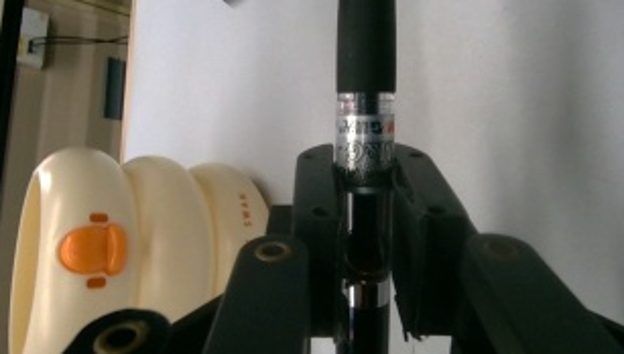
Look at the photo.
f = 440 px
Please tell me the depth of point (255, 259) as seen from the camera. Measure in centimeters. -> Estimated at 6.8 centimeters.
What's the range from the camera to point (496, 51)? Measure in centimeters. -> Maybe 13.3 centimeters.
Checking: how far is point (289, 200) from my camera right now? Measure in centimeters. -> Looks like 21.1 centimeters.
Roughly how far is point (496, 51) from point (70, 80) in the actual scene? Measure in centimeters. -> Close to 147.5 centimeters.
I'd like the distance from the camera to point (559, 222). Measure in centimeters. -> Close to 11.6 centimeters.
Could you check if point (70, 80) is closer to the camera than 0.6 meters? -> No
